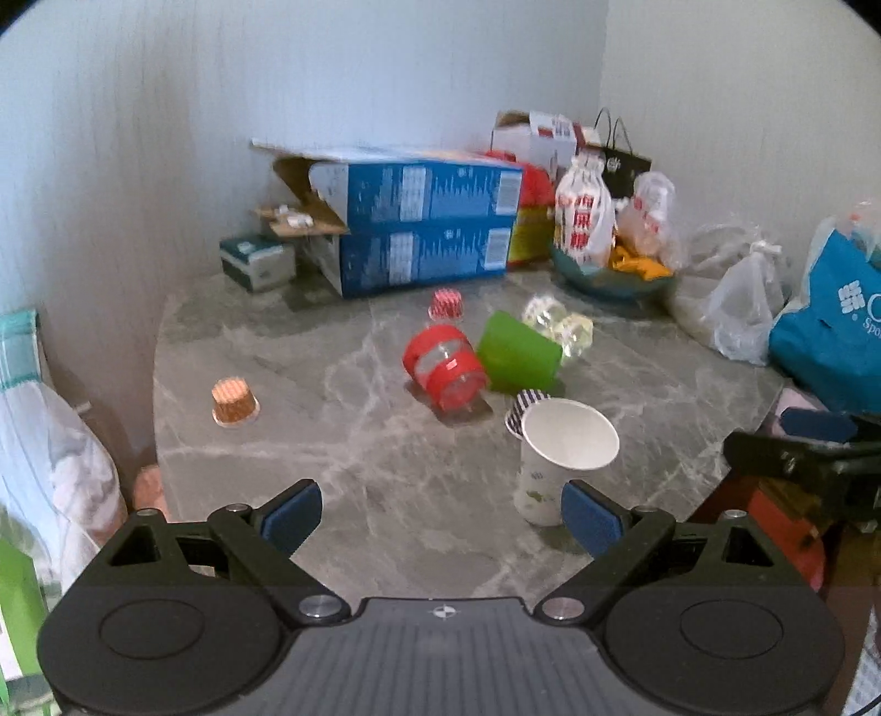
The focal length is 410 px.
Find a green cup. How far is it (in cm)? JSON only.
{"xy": [518, 359], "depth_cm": 40.4}
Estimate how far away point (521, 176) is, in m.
0.616
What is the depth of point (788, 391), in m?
0.497
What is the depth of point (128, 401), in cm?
66.8
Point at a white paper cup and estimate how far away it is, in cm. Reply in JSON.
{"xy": [567, 441], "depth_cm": 29.9}
